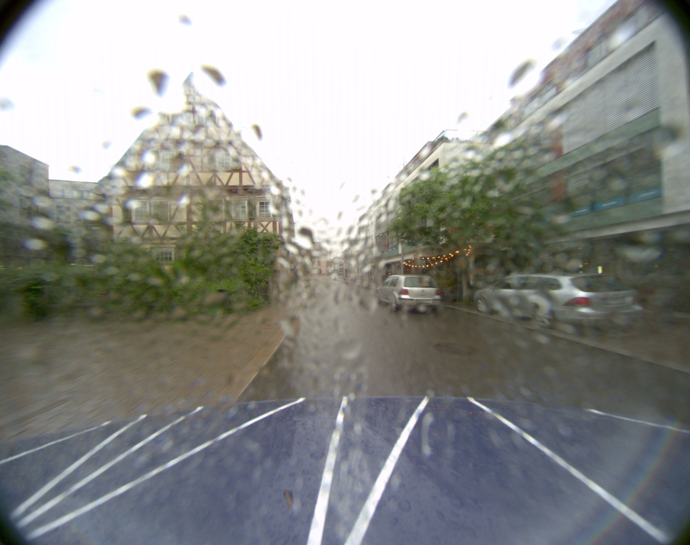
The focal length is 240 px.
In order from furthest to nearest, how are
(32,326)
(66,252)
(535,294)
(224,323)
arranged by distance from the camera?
(66,252) → (32,326) → (224,323) → (535,294)

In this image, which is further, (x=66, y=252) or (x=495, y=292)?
(x=66, y=252)

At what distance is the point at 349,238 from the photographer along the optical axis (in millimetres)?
48267

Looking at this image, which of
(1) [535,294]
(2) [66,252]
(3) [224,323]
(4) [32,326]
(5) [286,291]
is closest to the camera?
(1) [535,294]

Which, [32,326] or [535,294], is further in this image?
[32,326]

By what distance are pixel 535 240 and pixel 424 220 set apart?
4798mm

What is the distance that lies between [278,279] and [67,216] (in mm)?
43036

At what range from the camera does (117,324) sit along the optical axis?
8.63m

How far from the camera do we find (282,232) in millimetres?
14831

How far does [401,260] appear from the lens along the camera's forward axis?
2288 cm

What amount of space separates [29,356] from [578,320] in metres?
12.0

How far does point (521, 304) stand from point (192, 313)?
11388 millimetres

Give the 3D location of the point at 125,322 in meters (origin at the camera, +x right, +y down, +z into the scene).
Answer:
(-7.78, 1.66, 8.52)

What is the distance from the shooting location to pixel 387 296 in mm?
9880

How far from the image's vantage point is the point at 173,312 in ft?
30.6

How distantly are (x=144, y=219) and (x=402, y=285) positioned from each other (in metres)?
15.8

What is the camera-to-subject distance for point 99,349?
17.5ft

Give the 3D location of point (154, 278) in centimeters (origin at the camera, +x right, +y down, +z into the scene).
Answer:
(-696, 11, 880)

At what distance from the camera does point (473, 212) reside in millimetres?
8636

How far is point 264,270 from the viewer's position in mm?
11586

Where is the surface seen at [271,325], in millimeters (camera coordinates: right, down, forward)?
(-2425, 1617, 7867)

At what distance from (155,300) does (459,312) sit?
1162 cm

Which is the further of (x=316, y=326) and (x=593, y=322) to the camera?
(x=316, y=326)
